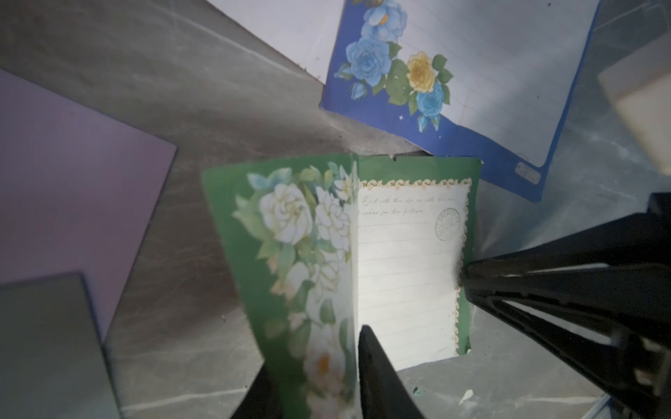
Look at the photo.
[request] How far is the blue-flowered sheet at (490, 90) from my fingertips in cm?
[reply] 15.9 cm
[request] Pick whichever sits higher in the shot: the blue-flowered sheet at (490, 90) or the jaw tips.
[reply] the blue-flowered sheet at (490, 90)
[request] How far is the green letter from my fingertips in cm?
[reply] 6.8 cm
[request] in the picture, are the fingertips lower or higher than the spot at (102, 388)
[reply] higher
